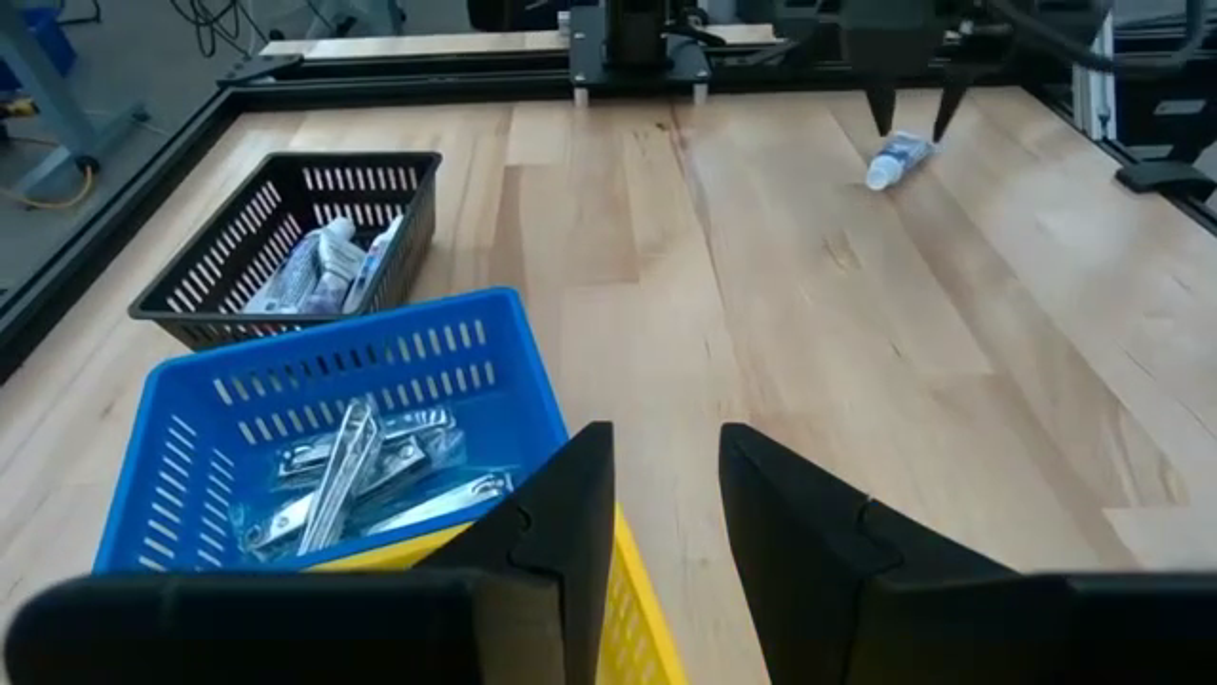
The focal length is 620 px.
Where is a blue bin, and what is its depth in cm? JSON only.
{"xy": [229, 410], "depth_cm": 26.8}
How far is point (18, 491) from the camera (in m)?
0.272
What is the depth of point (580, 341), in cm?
33.6
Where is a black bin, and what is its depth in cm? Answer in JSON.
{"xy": [191, 284], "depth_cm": 31.1}
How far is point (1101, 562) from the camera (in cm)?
24.4
